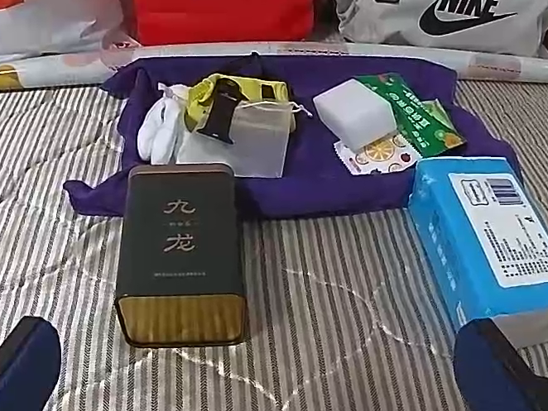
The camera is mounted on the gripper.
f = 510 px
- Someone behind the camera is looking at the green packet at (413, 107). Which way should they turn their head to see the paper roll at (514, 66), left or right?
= right
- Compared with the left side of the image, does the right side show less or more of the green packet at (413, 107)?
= more
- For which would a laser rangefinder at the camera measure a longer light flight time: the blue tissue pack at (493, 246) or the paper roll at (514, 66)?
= the paper roll
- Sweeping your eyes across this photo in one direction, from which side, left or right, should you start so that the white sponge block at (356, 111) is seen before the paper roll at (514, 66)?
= left
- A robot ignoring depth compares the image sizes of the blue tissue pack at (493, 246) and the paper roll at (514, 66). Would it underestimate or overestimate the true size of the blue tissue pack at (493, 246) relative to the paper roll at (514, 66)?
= overestimate
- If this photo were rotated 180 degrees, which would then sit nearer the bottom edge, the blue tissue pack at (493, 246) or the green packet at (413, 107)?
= the green packet
